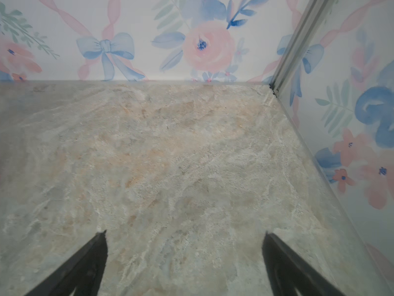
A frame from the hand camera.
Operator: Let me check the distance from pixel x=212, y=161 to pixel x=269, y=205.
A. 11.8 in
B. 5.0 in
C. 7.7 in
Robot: B
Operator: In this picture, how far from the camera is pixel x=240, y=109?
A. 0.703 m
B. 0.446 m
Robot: B
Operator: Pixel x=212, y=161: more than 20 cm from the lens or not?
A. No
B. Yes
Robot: B
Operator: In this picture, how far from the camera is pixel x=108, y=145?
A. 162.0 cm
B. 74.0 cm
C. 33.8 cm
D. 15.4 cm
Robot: C
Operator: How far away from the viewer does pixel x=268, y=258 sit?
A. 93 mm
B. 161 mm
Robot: A
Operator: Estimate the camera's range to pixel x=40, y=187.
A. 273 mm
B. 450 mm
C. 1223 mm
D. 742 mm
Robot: A
